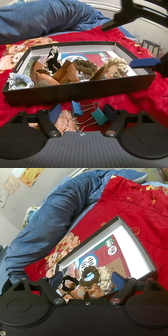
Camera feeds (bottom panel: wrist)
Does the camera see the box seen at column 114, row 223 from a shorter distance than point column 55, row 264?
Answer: yep
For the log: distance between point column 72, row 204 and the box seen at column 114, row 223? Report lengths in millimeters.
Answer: 471 millimeters
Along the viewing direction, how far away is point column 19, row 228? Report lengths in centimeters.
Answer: 126 centimeters
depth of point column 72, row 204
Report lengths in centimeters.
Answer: 64 centimeters
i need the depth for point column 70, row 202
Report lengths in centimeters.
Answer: 62 centimeters
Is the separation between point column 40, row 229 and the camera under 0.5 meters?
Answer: nope
